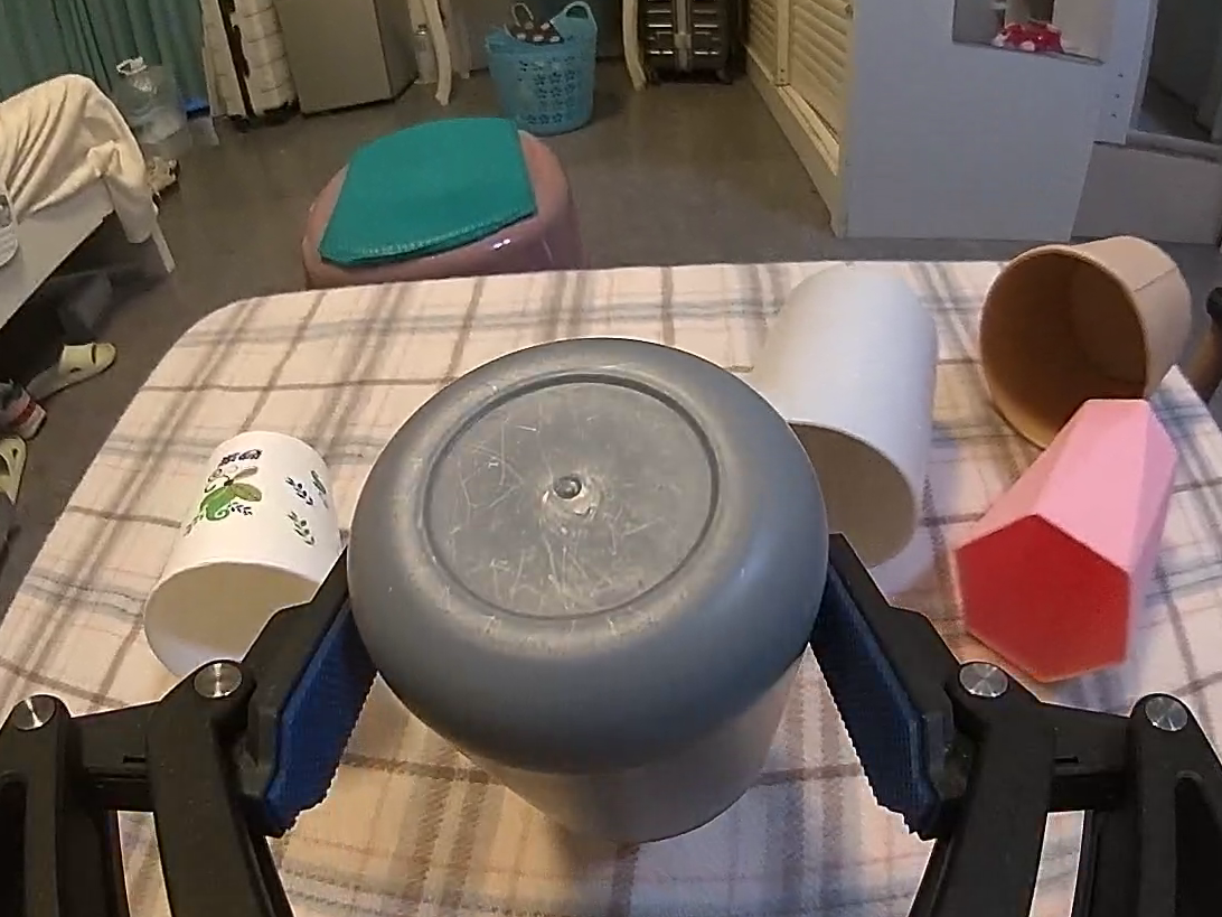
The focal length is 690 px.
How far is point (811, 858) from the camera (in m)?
0.148
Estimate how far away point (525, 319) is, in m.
0.355
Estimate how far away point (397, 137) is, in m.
0.721
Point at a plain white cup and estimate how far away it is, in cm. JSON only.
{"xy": [845, 363], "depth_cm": 20.6}
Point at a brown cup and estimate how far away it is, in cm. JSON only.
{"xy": [1074, 323], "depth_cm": 27.3}
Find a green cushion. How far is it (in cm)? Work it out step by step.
Pixel: (434, 186)
Opposite edges: (332, 212), (525, 164)
Size in the image = √((525 − 332)² + (212 − 164)²) = 199 px
Actual size ≈ 18.5 cm
Depth = focal length × actual size / size in the image = 690 × 18.5 / 199 = 64.1 cm
